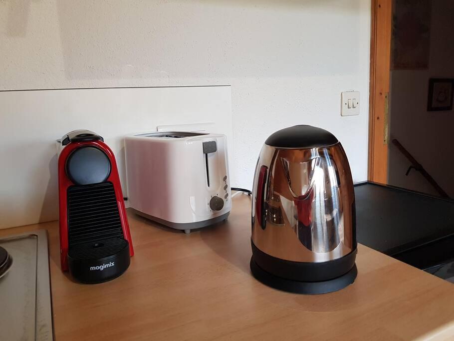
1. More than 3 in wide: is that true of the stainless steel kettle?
yes
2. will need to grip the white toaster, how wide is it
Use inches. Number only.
7.8
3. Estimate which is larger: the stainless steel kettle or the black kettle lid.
stainless steel kettle
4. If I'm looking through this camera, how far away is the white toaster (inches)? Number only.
38.0
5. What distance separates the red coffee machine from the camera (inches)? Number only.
33.6
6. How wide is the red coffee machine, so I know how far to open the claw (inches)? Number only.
4.4
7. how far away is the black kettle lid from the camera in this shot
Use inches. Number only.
29.6
